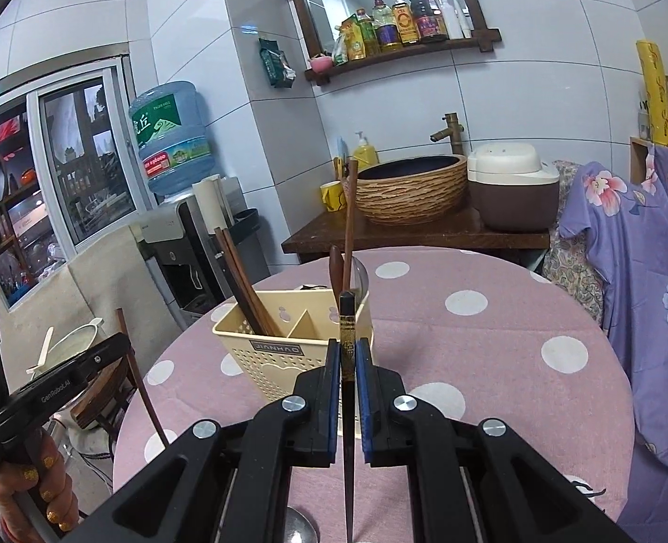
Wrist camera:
Operator: How far away from the viewer does the spot at pixel [139, 82] sit?
Robot: 0.824 meters.
Operator: Estimate, in the real 3D scene, the distance from the spot at pixel [525, 198] to the spot at pixel [139, 82].
Robot: 1.449 meters.
Operator: Give the depth of the spot at pixel [541, 207] relative to the camera.
Robot: 0.505 meters.
Operator: Figure out whether the spot at pixel [226, 283] or the spot at pixel [477, 170] is nearer the camera.
Robot: The spot at pixel [477, 170].
